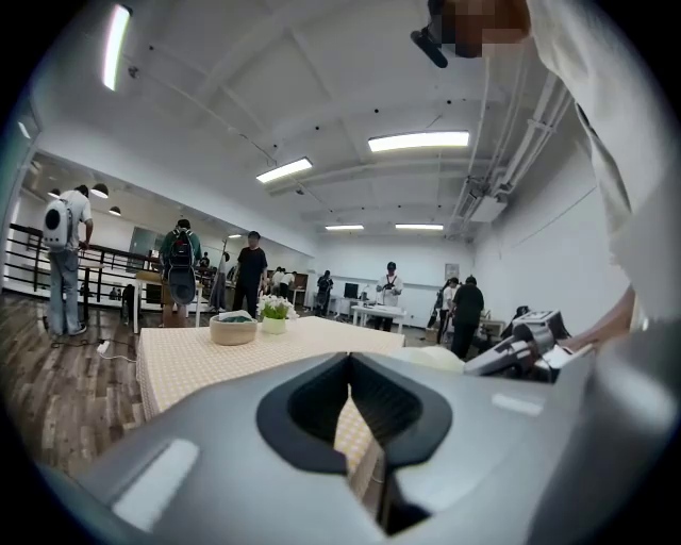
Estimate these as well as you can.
How far does pixel [477, 261] lie from the point of view of this shot? I need it in m. Number only. 4.12
Quick check: how far is pixel [477, 261] from pixel [294, 146]? I need it in m. Number only. 5.69
Estimate how far from the lens pixel [479, 282] is. I need it in m. Number only. 3.84
Distance of pixel [372, 154] from camera < 4 m? True or false? True
Measure pixel [296, 223] to pixel [479, 282], straight line. I need it in m. Number only. 5.93
Depth estimate for pixel [251, 226], please. I need it in m. Number only. 3.66
